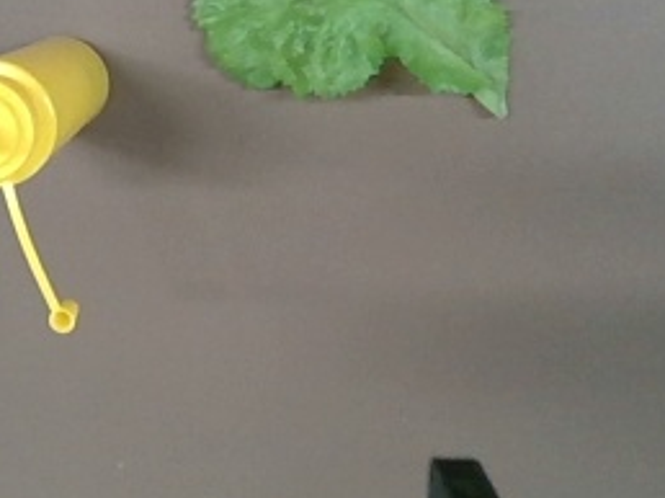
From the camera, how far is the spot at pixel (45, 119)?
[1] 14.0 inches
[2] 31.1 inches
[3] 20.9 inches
1
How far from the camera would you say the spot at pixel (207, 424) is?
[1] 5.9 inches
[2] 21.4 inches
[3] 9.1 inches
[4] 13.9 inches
2
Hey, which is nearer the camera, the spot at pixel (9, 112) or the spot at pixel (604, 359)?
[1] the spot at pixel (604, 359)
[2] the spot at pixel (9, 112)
2
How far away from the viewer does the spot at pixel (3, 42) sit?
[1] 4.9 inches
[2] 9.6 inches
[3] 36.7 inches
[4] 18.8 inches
4
